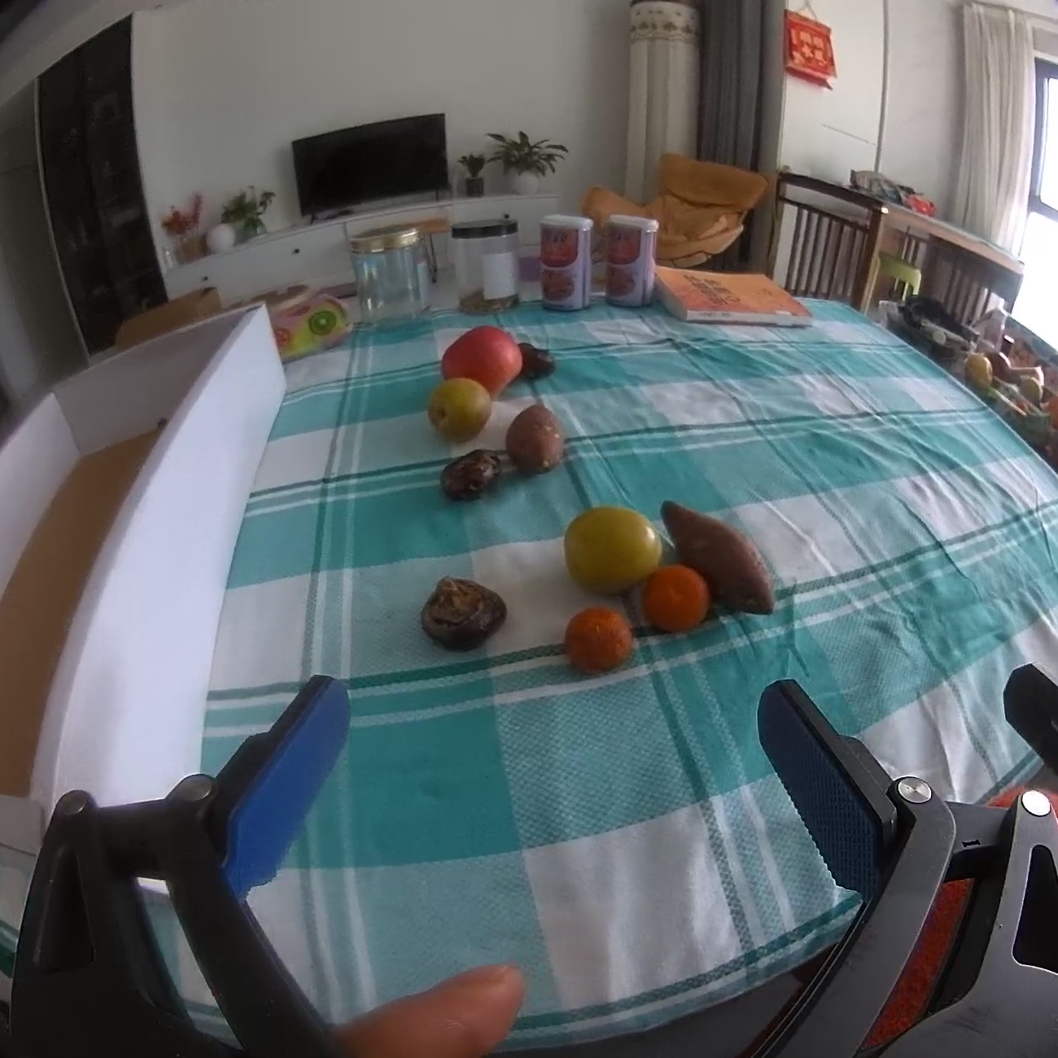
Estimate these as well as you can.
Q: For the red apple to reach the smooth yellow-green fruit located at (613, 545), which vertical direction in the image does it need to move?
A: down
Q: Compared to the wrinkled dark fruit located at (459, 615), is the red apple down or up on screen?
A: up
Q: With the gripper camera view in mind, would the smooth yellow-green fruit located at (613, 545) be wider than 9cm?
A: no
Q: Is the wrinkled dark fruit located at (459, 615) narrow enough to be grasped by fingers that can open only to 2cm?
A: no
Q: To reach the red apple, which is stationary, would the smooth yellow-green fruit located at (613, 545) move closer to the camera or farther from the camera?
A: farther
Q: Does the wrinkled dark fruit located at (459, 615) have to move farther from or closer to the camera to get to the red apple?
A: farther
